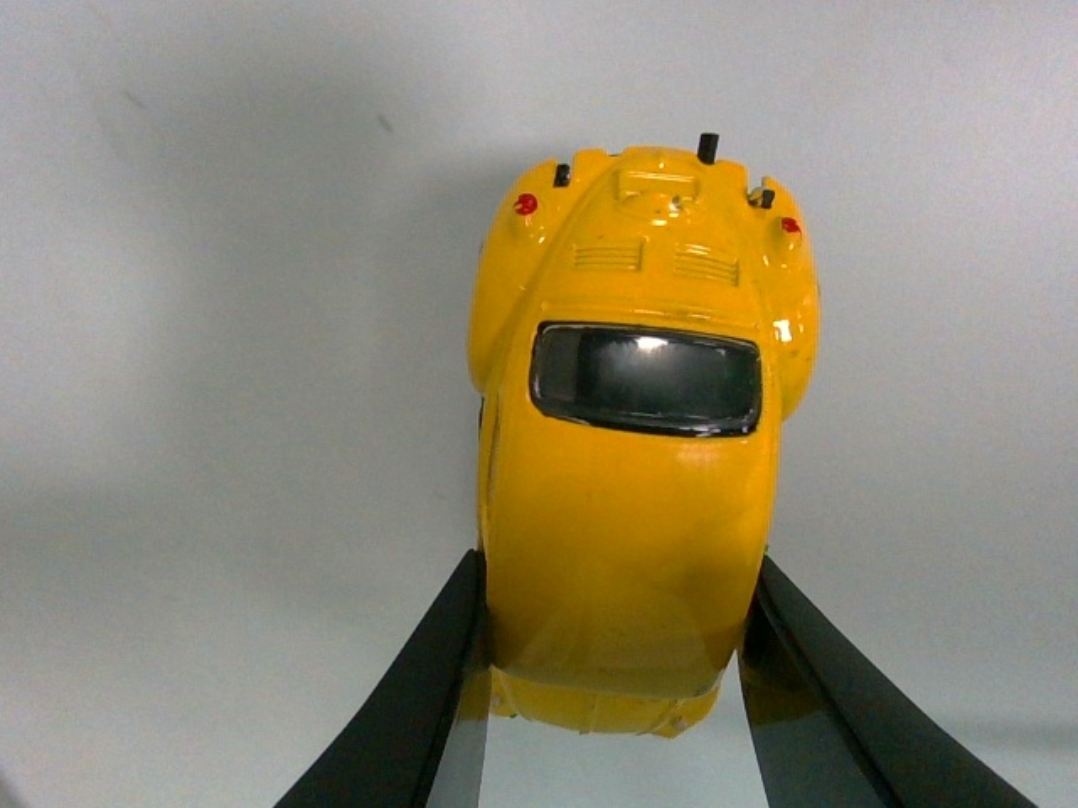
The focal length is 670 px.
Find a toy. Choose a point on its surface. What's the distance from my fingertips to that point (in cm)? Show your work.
Where the fingertips would meet: pixel (597, 555), depth ≈ 10.2 cm
Toy: pixel (642, 337), depth ≈ 7.7 cm
Ahead = object depth - fingertip depth = 7.7 - 10.2 = -2.5 cm
Right of the fingertips ≈ 0.3 cm
Down from the fingertips ≈ -3.0 cm
Straight-line distance = √(ahead² + right² + down²) = √((-2.5)² + 0.3² + (-3.0)²) = 3.9 cm
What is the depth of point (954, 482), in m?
0.137
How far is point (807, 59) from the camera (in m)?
0.111
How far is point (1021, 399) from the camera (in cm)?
12.9
